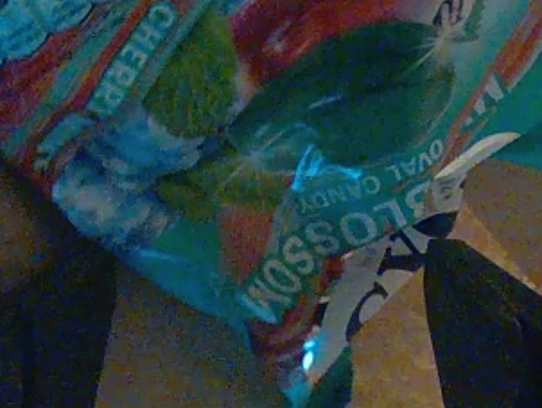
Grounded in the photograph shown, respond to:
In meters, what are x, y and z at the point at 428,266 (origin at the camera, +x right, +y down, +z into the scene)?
(0.031, 0.012, 0.140)

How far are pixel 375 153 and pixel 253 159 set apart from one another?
20 millimetres

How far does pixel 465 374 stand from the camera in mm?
116

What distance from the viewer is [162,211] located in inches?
4.73

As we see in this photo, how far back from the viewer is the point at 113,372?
0.467ft

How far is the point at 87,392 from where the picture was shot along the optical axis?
0.423 ft

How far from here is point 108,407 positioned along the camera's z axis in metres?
0.142

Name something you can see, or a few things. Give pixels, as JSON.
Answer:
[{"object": "bag", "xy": [343, 8]}]

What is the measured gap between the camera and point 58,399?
0.114 metres

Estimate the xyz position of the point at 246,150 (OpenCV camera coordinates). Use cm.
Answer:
(-0.4, -0.9, 11.6)

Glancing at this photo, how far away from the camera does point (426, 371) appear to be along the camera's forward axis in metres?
0.164

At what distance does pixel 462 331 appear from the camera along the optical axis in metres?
0.117
